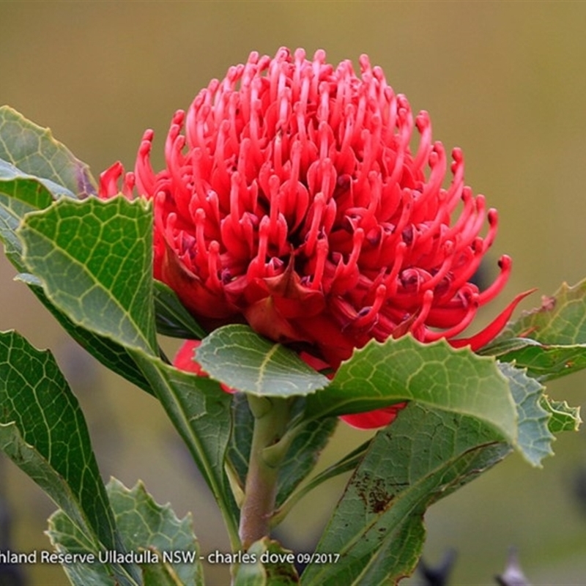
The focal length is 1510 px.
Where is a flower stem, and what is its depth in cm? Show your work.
Position in the image: (263, 466)
Edges: (245, 549), (272, 398)
Size in the image = sqrt((272 - 245)^2 + (549 - 398)^2) = 153 px
Real size ≈ 4.1 cm
Distance from the camera = focal length * real size / size in the image = 1510 * 4.1 / 153 = 40.5 cm
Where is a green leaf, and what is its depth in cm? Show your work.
Position in the image: (121, 315)
Edges: (57, 204), (236, 540)
Size in the image = sqrt((236 - 57)^2 + (540 - 204)^2) = 381 px
Real size ≈ 8.9 cm
Distance from the camera = focal length * real size / size in the image = 1510 * 8.9 / 381 = 35.3 cm
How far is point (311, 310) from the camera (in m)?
0.37
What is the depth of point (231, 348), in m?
0.36
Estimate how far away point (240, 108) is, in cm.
39.5
